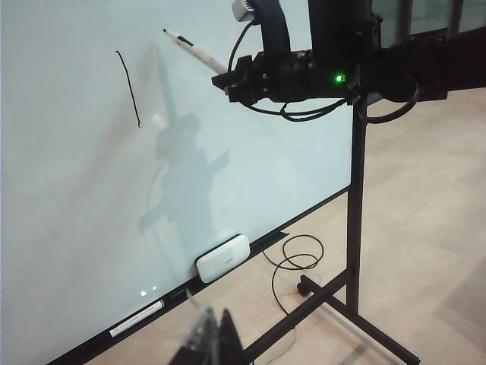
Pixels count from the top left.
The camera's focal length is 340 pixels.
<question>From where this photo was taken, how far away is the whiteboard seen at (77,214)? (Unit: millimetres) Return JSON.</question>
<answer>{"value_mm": 554}</answer>
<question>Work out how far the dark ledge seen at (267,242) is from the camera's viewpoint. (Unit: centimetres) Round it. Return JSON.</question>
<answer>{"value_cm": 84}</answer>
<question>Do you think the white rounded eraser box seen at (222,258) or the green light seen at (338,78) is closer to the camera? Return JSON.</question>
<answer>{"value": "green light"}</answer>
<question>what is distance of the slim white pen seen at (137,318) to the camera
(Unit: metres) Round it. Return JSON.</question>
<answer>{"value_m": 0.67}</answer>
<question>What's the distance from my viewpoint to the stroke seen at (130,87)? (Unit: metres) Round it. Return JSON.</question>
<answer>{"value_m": 0.54}</answer>
